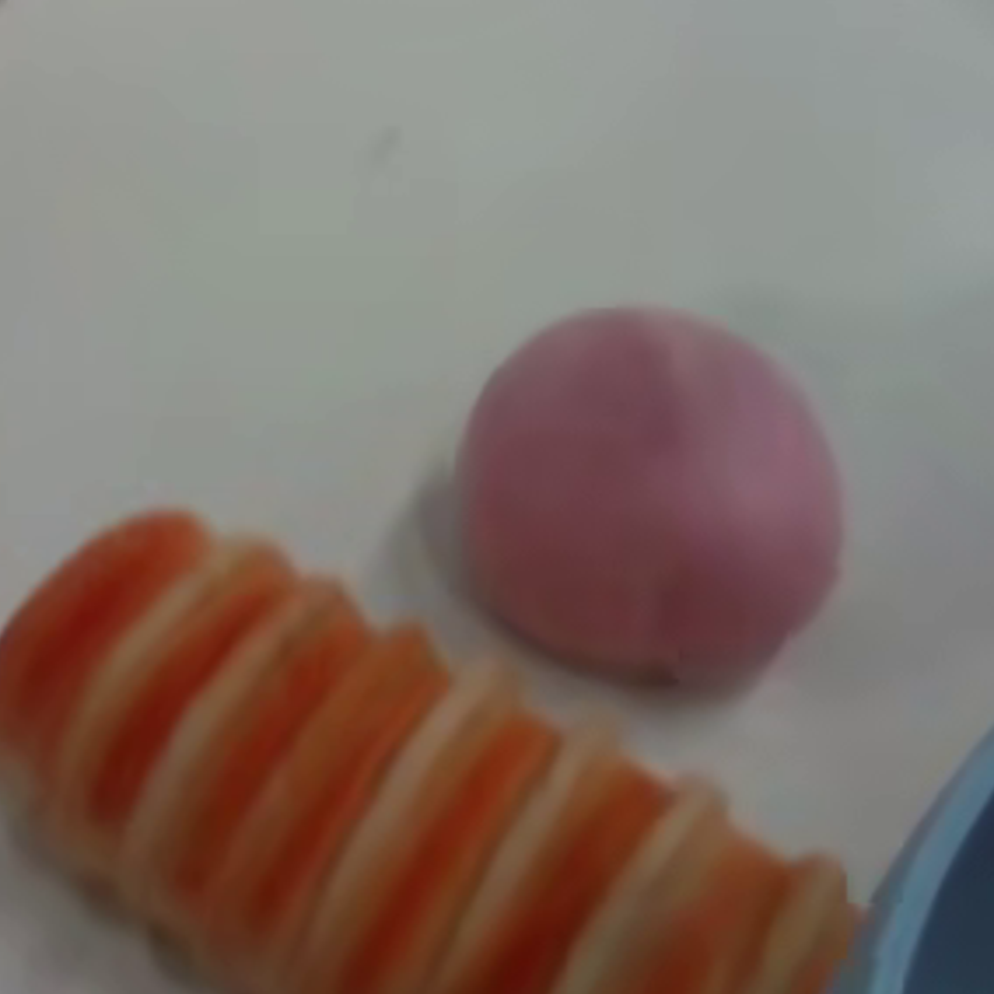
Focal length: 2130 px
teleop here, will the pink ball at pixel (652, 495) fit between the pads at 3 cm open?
no

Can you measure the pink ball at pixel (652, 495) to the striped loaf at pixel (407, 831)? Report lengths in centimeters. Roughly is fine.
about 7 cm

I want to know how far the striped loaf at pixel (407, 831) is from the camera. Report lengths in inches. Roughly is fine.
about 12 in

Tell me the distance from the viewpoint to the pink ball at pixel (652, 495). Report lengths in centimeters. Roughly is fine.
about 34 cm

